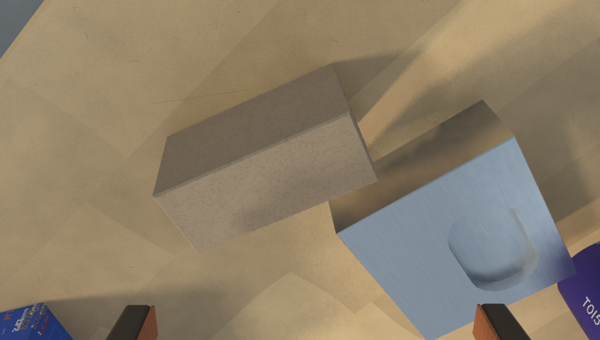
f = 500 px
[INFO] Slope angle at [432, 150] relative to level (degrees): 90
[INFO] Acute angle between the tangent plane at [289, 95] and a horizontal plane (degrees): 90
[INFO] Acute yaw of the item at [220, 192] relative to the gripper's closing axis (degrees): 24
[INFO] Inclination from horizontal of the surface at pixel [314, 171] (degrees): 0
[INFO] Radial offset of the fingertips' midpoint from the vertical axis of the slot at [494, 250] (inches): 3.8
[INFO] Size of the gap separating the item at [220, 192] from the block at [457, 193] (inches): 0.9
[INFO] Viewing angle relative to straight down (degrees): 34
